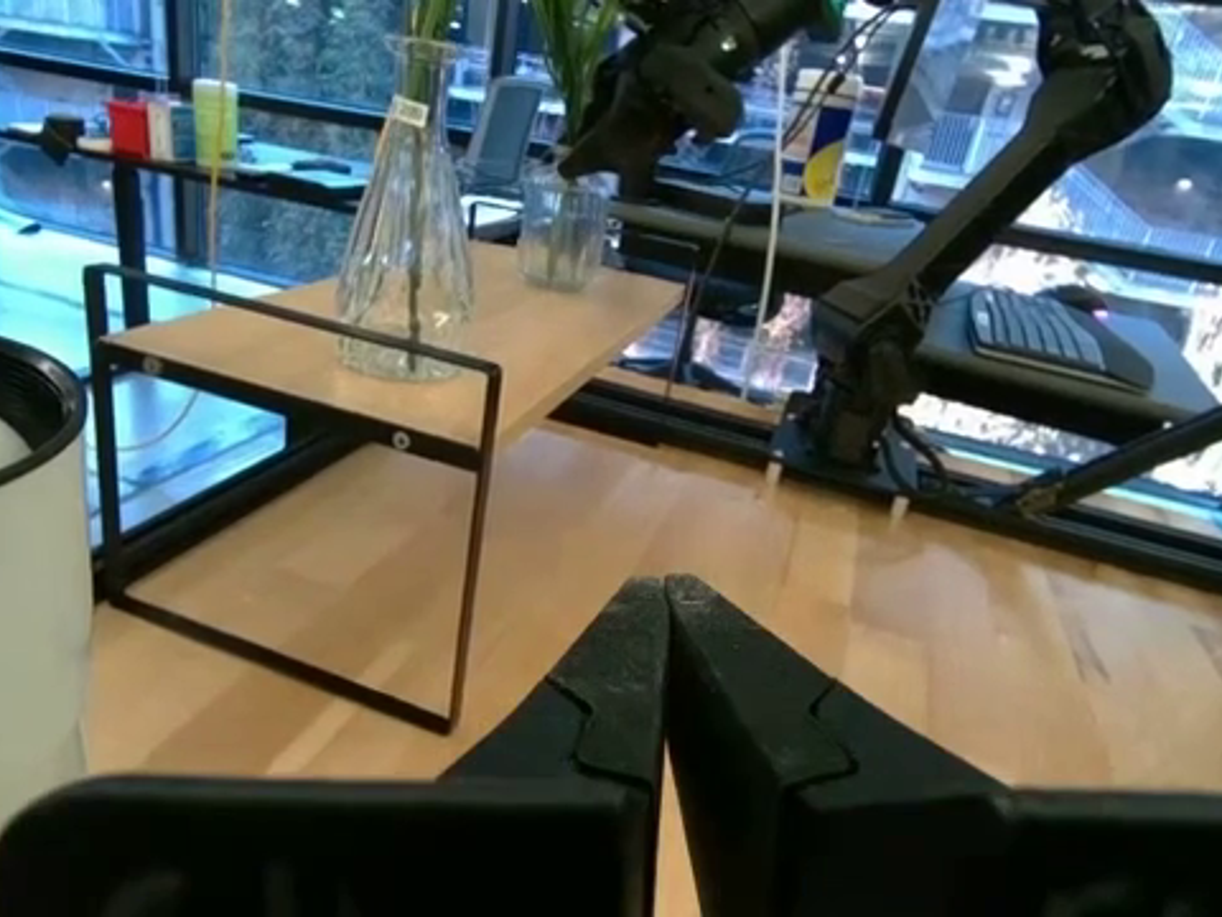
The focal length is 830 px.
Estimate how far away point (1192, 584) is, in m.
0.64
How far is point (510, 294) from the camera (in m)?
0.56
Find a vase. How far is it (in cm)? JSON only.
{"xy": [566, 202], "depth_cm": 57.8}
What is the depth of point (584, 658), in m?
0.08
